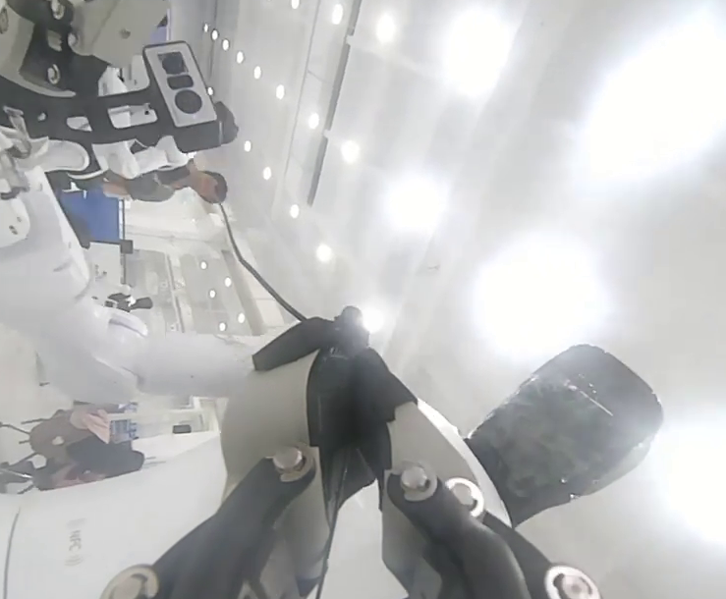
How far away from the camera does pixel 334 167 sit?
6137 millimetres

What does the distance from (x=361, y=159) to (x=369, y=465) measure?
230.82 inches

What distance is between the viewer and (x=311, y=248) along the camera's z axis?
6462mm

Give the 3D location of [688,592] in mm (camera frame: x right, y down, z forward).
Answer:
(2291, 2081, 2791)

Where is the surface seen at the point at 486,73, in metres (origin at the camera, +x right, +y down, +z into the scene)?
(1.118, -1.970, 4.357)

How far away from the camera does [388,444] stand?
0.10 metres

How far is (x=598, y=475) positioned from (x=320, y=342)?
52.2 cm

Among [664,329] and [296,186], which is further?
[296,186]

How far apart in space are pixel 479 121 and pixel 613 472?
4.27m

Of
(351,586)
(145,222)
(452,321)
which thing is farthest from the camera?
(145,222)

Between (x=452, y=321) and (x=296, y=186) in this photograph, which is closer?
(x=452, y=321)

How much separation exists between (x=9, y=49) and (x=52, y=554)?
1.023 ft

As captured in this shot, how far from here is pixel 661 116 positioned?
312.9 centimetres

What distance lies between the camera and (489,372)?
4106 mm

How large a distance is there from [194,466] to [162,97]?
0.978 ft

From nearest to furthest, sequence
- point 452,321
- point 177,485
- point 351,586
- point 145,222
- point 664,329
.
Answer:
point 351,586
point 177,485
point 664,329
point 452,321
point 145,222

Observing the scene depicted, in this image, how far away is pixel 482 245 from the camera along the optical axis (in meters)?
4.25

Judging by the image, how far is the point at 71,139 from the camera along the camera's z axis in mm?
315

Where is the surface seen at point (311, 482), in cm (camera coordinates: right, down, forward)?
(-1.1, 3.9, 8.6)

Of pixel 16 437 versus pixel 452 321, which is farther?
pixel 452 321

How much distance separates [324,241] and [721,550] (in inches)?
206.01

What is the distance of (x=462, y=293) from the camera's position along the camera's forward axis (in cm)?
442.1

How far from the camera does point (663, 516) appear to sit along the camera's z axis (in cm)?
293.2
